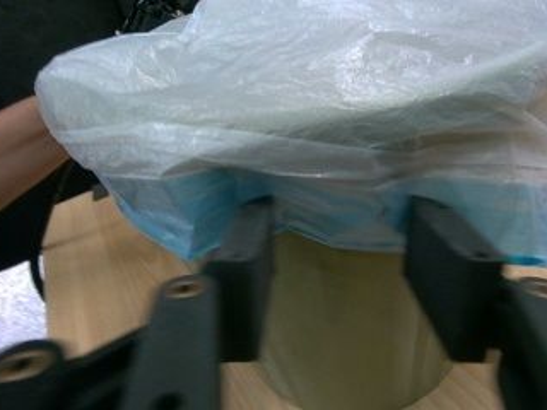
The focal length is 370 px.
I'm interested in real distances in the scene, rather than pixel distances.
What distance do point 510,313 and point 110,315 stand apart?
33.5cm

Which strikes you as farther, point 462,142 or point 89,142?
point 89,142

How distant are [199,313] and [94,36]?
118.5 centimetres

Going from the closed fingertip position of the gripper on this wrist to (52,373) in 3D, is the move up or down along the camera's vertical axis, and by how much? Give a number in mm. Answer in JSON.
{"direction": "down", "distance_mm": 19}

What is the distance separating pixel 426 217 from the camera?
8.4 cm

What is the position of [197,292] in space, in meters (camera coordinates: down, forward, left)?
(0.016, 0.069, 0.014)

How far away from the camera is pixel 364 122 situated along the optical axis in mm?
82

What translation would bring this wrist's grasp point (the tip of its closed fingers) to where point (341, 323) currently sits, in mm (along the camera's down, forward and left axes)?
(46, 51, -10)

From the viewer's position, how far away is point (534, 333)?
0.055 m

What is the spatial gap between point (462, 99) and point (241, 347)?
71 mm

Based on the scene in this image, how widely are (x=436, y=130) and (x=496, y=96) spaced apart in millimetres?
15

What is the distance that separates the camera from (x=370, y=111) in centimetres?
8.1

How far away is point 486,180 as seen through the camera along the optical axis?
0.089m

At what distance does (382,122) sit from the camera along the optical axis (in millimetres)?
82

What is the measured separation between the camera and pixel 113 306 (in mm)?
340

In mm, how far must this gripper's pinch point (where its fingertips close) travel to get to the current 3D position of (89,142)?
76

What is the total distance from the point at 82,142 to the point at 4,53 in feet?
3.553

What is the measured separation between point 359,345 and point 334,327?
18 mm

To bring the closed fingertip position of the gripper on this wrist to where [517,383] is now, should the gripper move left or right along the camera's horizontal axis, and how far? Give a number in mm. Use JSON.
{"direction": "right", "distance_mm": 23}

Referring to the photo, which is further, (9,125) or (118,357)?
(9,125)

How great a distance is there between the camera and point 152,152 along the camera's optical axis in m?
0.098

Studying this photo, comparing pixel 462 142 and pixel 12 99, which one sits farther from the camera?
pixel 12 99

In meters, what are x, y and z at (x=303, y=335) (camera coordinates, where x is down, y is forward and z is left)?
(0.061, 0.172, -0.014)

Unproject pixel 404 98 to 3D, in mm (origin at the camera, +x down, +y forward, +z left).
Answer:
(-24, 80, -29)

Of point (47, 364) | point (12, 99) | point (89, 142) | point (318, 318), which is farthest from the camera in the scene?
point (12, 99)

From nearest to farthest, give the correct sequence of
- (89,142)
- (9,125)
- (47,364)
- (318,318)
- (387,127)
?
(47,364) → (387,127) → (89,142) → (318,318) → (9,125)

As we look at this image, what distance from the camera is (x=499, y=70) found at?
0.078 m
